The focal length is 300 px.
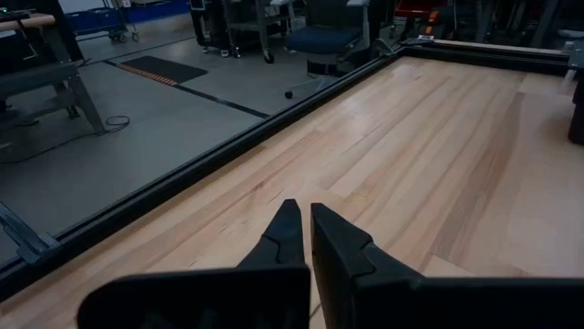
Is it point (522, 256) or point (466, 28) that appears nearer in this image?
point (522, 256)

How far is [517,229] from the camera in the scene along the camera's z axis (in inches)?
10.45

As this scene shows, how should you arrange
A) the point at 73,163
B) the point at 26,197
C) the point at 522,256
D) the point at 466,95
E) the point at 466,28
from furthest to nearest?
1. the point at 466,28
2. the point at 73,163
3. the point at 26,197
4. the point at 466,95
5. the point at 522,256

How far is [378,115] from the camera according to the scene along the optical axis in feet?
1.536

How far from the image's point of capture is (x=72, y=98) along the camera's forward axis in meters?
2.440

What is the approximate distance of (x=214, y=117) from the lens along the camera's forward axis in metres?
2.489

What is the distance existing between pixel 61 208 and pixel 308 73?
245.9 centimetres

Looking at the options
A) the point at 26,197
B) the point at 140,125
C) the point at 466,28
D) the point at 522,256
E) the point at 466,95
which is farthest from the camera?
the point at 466,28

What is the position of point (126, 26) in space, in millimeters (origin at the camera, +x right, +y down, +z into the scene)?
(-2707, -2258, 4858)

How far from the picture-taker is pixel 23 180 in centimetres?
186.3

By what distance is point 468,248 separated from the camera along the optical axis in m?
0.252

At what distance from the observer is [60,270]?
0.854ft

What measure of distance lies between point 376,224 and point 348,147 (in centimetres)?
14.1

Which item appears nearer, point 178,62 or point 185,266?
point 185,266

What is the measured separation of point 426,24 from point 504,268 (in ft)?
8.652

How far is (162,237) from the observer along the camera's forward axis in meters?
0.286

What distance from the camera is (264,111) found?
8.262 feet

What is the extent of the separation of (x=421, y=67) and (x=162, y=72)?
11.687 feet

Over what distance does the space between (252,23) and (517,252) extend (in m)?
3.755

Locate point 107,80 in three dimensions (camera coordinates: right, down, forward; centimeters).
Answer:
(-212.7, -97.1, 343.5)

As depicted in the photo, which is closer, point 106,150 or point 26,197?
point 26,197

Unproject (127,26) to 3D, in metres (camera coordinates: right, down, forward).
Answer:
(-2.692, -2.258, 4.858)

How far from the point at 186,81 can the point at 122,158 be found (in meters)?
1.522
